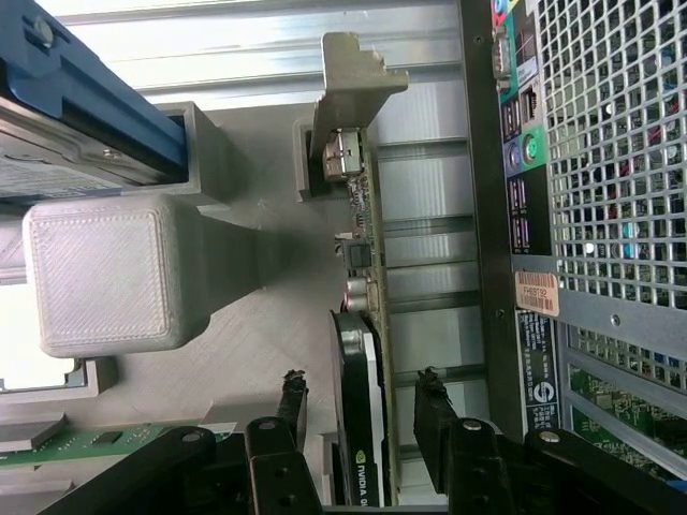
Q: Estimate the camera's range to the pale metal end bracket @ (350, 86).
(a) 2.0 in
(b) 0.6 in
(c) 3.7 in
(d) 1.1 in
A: (c)
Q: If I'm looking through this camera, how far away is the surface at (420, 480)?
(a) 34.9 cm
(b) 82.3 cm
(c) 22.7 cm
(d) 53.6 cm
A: (c)
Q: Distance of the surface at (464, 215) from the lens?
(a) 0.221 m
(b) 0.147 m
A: (a)
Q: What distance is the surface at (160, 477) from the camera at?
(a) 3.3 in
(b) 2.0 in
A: (a)
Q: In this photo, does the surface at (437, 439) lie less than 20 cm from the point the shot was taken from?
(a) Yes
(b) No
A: (a)
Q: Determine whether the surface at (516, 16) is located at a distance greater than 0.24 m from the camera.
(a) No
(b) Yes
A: (a)
